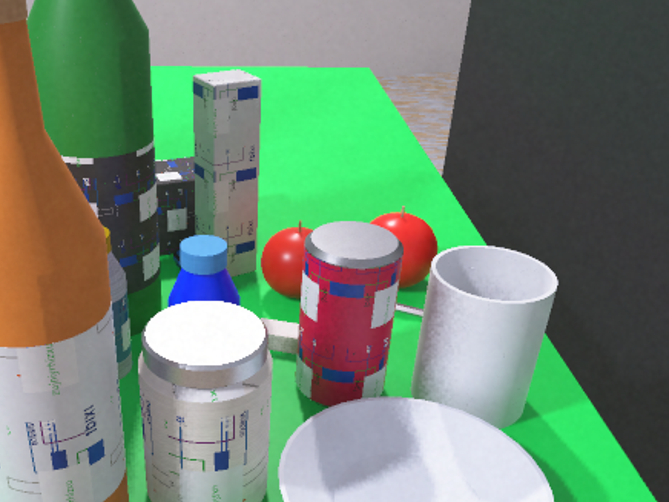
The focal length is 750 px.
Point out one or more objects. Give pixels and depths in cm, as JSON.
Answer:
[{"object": "jar", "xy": [206, 412], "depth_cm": 38.3}, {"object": "can", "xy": [347, 310], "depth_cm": 49.9}, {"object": "bottle", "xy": [29, 297], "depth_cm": 31.3}, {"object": "plate", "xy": [416, 495], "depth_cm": 46.5}]

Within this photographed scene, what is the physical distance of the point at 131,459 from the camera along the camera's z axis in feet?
1.550

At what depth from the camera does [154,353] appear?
38.2cm

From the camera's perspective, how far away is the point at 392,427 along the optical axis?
0.508 m

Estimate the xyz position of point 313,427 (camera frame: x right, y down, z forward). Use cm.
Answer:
(-1.3, 11.6, 48.7)

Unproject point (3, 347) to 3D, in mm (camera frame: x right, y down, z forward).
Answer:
(-149, 43, 321)

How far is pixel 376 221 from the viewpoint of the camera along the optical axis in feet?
2.269

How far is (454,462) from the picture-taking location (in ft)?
1.615

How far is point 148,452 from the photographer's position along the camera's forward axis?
1.364 feet

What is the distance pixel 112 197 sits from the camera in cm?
54.3

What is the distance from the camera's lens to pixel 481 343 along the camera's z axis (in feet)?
1.646
